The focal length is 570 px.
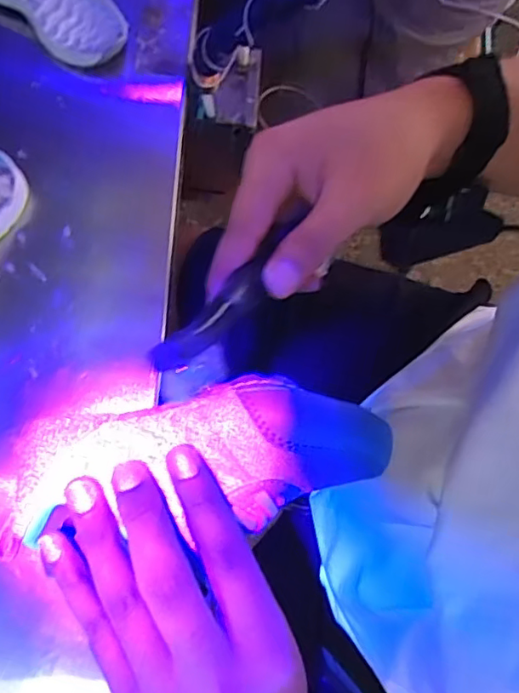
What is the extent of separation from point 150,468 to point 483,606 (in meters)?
0.19

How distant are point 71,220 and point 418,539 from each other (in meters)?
0.43

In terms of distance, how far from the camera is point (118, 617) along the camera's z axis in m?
0.21

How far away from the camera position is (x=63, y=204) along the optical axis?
22.11 inches

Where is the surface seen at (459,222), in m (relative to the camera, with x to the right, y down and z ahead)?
(0.114, -0.069, 0.357)

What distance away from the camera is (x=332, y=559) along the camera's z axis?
0.46 metres

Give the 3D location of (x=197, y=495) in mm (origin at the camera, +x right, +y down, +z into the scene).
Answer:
(-26, 60, 216)

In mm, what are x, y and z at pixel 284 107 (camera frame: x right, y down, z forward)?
(21, -263, 675)

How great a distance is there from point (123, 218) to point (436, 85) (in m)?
0.37

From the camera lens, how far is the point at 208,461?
0.23 metres

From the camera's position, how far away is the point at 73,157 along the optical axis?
0.56m

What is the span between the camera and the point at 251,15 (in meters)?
0.44

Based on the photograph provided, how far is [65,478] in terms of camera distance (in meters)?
0.23

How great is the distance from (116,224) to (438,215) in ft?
1.18

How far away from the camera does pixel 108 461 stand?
23.2cm

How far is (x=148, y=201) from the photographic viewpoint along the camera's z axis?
0.60m

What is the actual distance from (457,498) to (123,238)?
42.5 centimetres

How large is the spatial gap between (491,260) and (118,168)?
103.6cm
